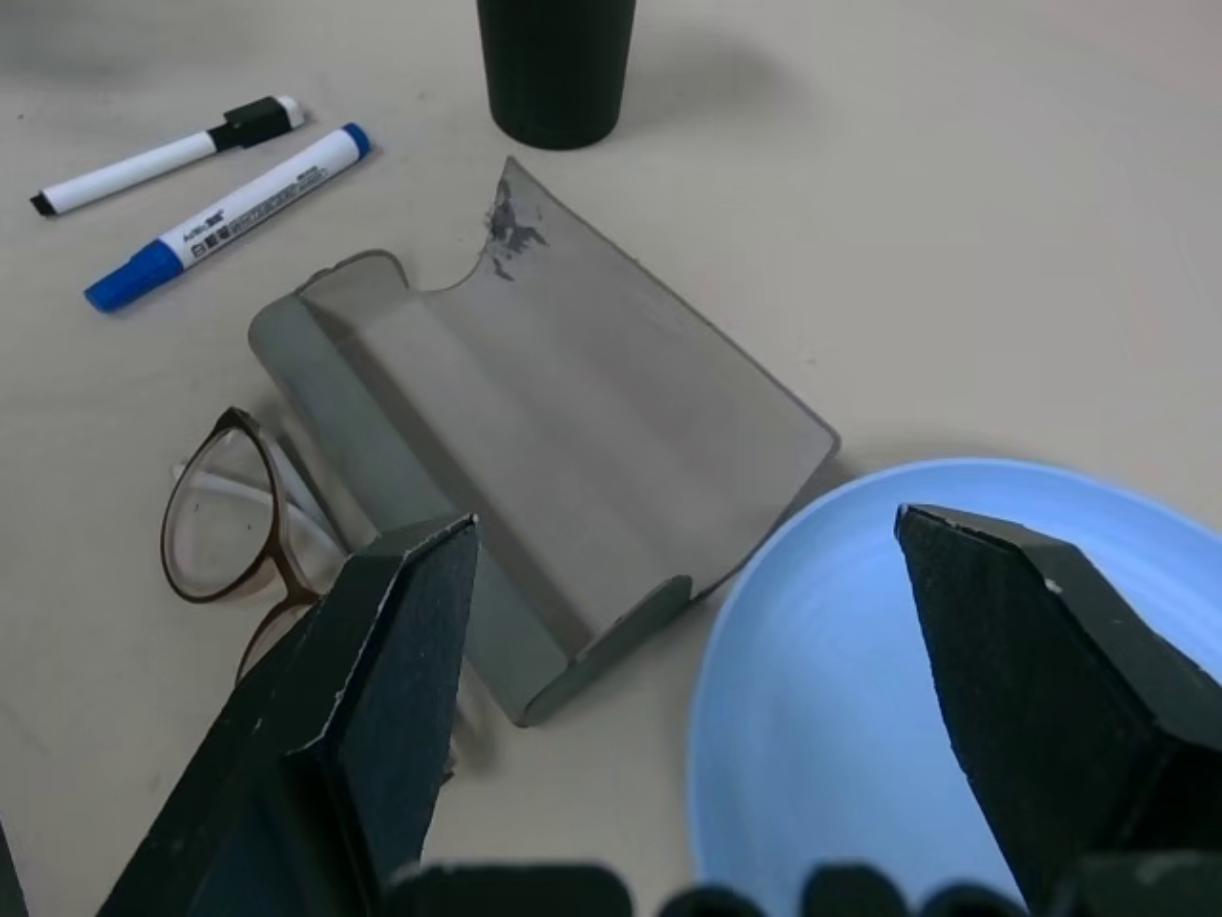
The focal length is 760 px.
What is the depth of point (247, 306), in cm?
25.9
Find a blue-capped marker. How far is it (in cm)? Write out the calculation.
Position in the image: (231, 218)
Edge pixels: (93, 304), (364, 132)
Span in the image = sqrt((364 - 93)^2 + (304 - 132)^2) = 321 px
Physical span: about 11.9 cm
Distance from the camera = focal length * physical span / span in the image = 760 * 11.9 / 321 = 28.2 cm
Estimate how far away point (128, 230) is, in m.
0.278
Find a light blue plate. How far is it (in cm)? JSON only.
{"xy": [821, 759], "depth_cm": 19.8}
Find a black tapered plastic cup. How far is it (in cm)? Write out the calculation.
Position in the image: (554, 52)
Edge pixels: (487, 74), (625, 74)
Span in the image = 625 - 487 = 138 px
Physical span: about 5.3 cm
Distance from the camera = focal length * physical span / span in the image = 760 * 5.3 / 138 = 29.2 cm
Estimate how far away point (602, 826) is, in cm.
18.6
